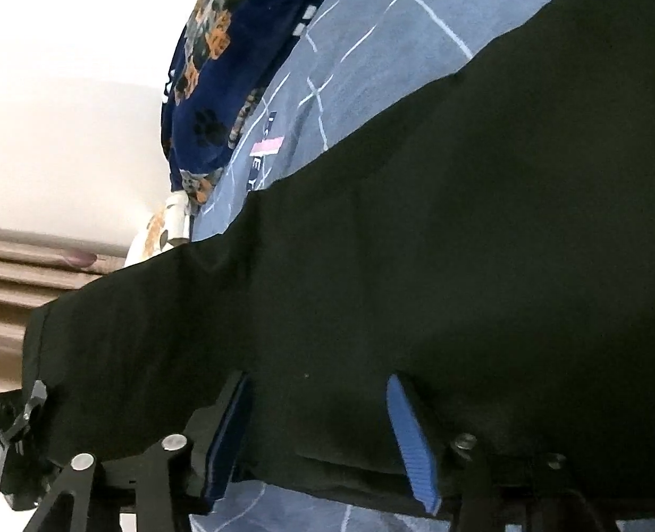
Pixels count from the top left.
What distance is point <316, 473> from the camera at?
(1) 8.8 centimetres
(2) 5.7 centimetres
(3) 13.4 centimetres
3
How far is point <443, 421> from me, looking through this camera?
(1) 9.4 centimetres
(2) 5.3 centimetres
1
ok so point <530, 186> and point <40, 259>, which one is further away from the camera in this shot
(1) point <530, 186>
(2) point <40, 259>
2
